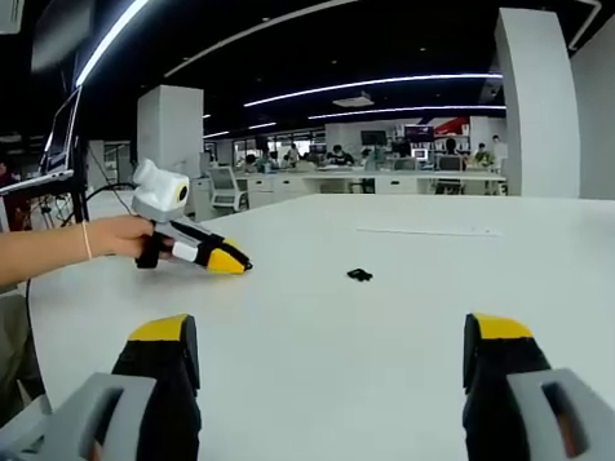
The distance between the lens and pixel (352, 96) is 458.8 centimeters.
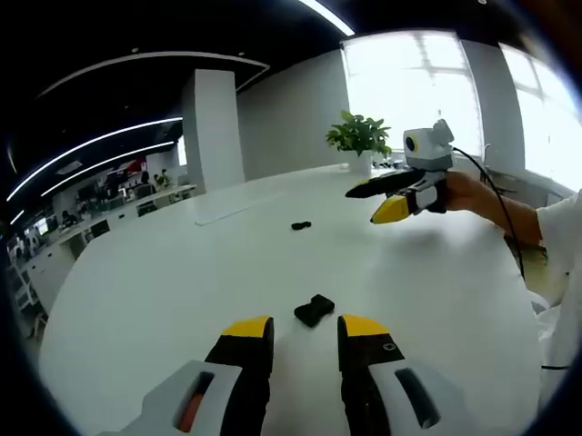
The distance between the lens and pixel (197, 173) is 262.7 centimeters.
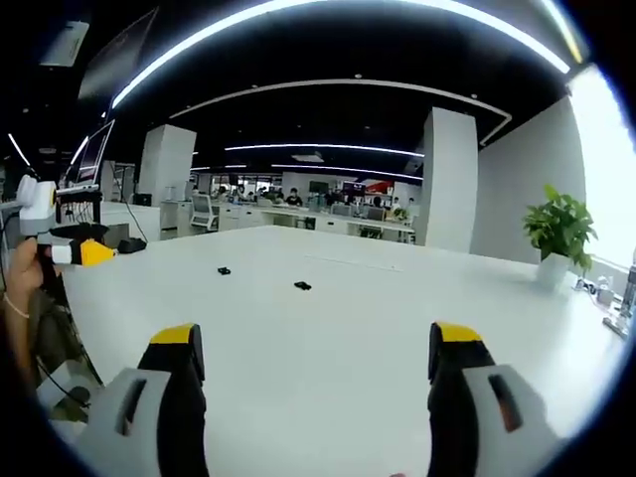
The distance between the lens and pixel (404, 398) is 13.4 centimeters.
